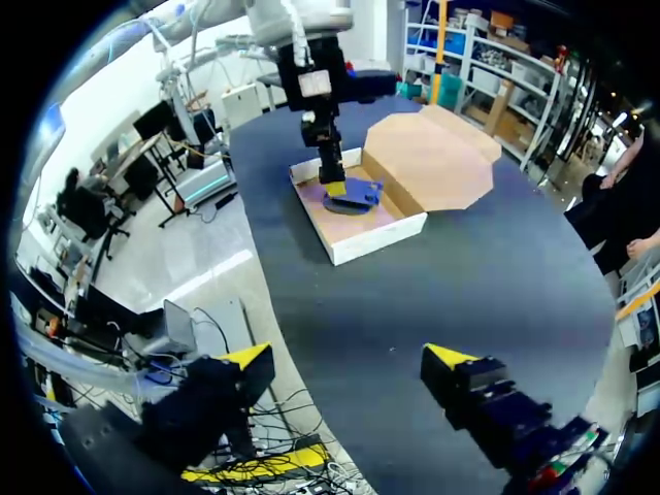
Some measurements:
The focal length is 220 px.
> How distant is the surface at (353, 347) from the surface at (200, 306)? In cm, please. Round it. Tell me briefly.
Somewhere around 121 centimetres.
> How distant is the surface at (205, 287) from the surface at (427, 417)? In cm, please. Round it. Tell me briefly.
Somewhere around 133 centimetres.
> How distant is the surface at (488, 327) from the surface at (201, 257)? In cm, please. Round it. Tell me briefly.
Somewhere around 155 centimetres.
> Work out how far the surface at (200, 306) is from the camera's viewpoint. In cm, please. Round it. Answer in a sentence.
That's 106 centimetres.
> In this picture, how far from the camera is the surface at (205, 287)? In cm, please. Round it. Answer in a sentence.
It's roughly 113 centimetres from the lens.
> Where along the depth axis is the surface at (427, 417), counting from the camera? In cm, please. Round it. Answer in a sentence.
The depth is 19 centimetres.
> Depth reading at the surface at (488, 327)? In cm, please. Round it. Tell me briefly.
23 centimetres, roughly.
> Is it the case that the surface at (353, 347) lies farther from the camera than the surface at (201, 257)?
nope
